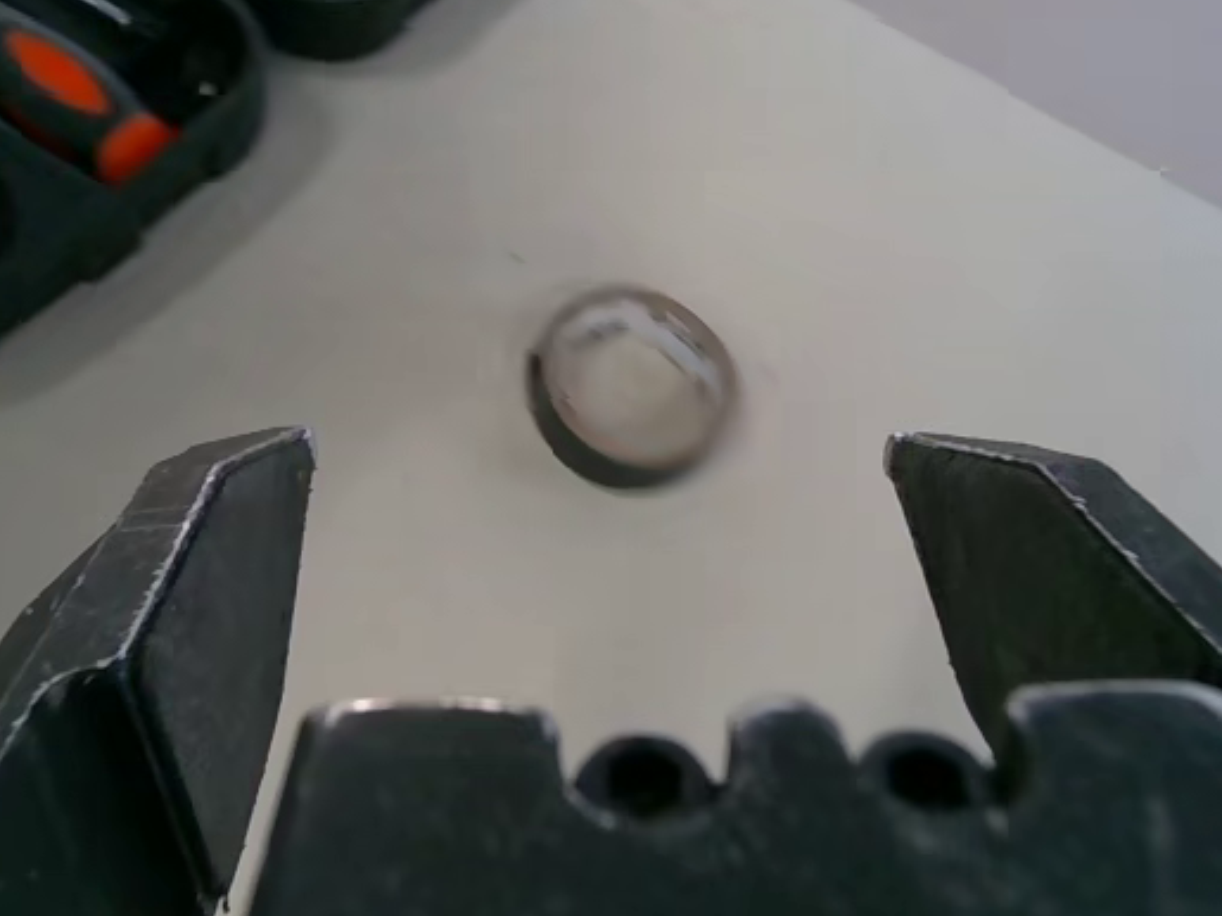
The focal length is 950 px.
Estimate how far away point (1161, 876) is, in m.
0.04
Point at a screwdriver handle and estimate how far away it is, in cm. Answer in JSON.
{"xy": [60, 93], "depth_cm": 23.5}
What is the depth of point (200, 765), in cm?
6.6
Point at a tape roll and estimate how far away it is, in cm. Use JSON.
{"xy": [651, 449], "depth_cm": 24.7}
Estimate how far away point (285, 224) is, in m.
0.26
